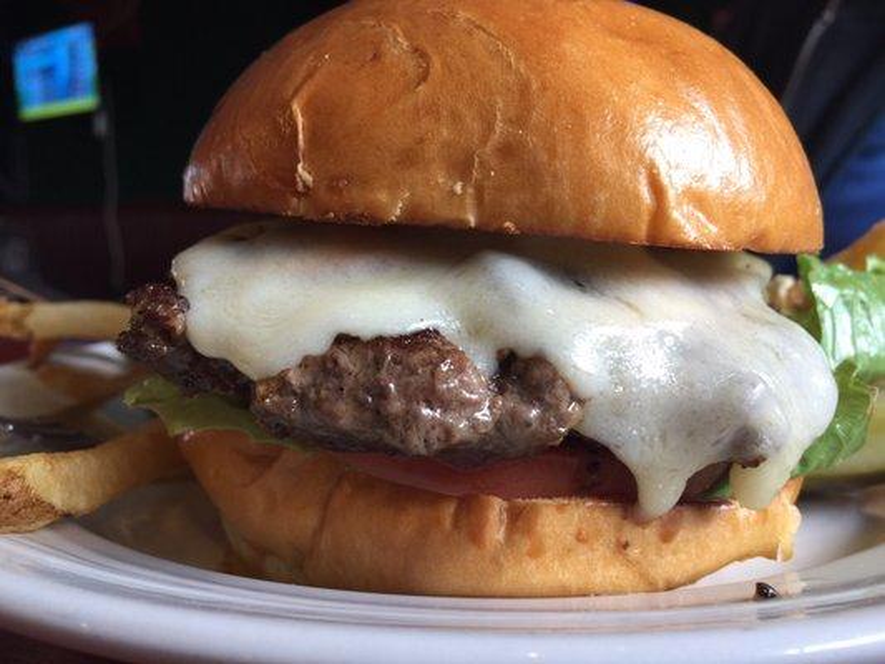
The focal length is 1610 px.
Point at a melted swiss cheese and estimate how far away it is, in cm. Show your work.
Pixel: (552, 306)
Endpoints: (178, 256), (836, 395)
Apparent size = sqrt((836 - 178)^2 + (395 - 256)^2) = 673 px
Actual size: about 11.2 cm
Distance = focal length * actual size / apparent size = 1610 * 11.2 / 673 = 26.8 cm
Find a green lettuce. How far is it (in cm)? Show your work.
Pixel: (845, 354)
Endpoints: (821, 470), (867, 258)
Apparent size = sqrt((867 - 821)^2 + (470 - 258)^2) = 217 px
Actual size: about 4.7 cm
Distance = focal length * actual size / apparent size = 1610 * 4.7 / 217 = 34.9 cm
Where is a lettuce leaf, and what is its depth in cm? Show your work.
Pixel: (196, 410)
Endpoints: (127, 390), (301, 445)
Apparent size = sqrt((301 - 127)^2 + (445 - 390)^2) = 182 px
Actual size: about 3.3 cm
Distance = focal length * actual size / apparent size = 1610 * 3.3 / 182 = 29.2 cm
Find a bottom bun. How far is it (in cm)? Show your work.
Pixel: (460, 532)
Endpoints: (211, 497), (789, 556)
Apparent size = sqrt((789 - 211)^2 + (556 - 497)^2) = 581 px
Actual size: about 10.0 cm
Distance = focal length * actual size / apparent size = 1610 * 10.0 / 581 = 27.7 cm
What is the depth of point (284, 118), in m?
0.279
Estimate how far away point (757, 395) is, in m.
0.266
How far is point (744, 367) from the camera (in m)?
0.270
